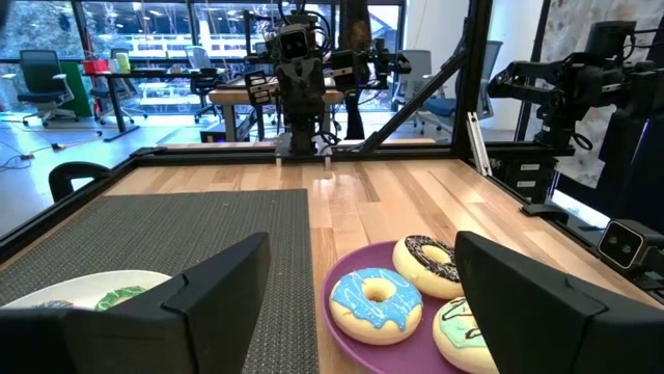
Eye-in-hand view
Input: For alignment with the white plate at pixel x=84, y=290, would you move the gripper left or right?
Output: Left.
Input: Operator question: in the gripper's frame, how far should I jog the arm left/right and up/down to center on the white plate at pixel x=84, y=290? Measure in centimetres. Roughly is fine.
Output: Left by 26 centimetres, down by 15 centimetres.
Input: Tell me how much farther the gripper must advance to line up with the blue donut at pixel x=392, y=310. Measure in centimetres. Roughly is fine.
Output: 13 centimetres.
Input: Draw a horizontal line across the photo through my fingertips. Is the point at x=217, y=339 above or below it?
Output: Below.
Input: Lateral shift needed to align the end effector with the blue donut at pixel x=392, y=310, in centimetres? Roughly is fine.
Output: Right by 4 centimetres.
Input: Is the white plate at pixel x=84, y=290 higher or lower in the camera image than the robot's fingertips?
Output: Lower.
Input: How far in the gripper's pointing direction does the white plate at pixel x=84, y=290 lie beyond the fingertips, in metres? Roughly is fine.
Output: 0.18 metres.
